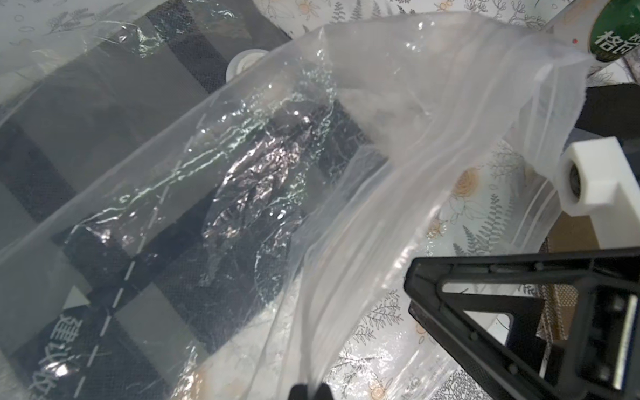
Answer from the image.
What distance is pixel (x=159, y=321) from the camera at? Round it.

Around 26 cm.

Find the depth of pixel (x=58, y=184). Round it.

About 27 cm.

Report the point-to-point distance between pixel (x=48, y=68) and pixel (x=209, y=82). Round it.

Estimated: 13 cm.

Looking at this photo, what's the depth of pixel (x=14, y=123)? Round it.

Approximately 27 cm.

What's the length of the vector from pixel (x=185, y=318) to pixel (x=159, y=321)? Round it.

That's roughly 2 cm.

What is the depth value of pixel (x=209, y=82)? Round it.

Pixel (x=209, y=82) sits about 31 cm away.

Is pixel (x=48, y=68) less than 62 cm out from the lens? True or false?

True

